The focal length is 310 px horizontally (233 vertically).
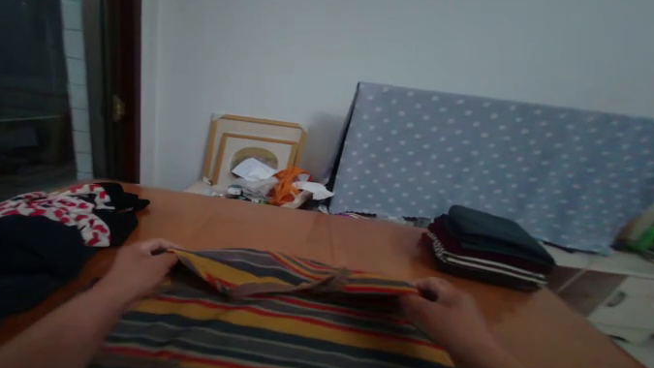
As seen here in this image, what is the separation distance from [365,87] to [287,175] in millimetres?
592

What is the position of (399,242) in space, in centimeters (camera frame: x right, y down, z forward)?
(17.7, 19.8, 83.2)

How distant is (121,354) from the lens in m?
0.32

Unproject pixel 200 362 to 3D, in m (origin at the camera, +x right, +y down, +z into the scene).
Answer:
(-0.145, 0.276, 0.336)

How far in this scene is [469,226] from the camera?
679 mm

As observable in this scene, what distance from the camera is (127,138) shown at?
3.994 ft

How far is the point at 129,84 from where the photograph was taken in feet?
3.73

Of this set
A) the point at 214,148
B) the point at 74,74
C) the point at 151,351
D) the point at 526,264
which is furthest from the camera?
the point at 214,148

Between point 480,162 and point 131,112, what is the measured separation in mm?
1524

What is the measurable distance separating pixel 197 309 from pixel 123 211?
378 millimetres

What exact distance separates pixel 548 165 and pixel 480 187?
0.28 m

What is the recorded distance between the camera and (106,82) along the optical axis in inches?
42.83

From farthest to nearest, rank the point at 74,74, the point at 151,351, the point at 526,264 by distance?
the point at 74,74 > the point at 526,264 > the point at 151,351

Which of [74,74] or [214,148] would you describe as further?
[214,148]

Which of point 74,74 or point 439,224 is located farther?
point 74,74

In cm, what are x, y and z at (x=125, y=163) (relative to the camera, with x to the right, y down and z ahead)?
(-90.5, -12.7, 125.5)

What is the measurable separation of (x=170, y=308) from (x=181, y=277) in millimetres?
85

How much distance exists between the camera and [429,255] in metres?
0.79

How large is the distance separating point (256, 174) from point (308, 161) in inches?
18.86

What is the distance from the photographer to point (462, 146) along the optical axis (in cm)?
142.8

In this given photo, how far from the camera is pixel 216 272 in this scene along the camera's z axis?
42.6 cm

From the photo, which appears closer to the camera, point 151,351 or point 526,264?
point 151,351

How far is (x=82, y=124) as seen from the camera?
1224 mm
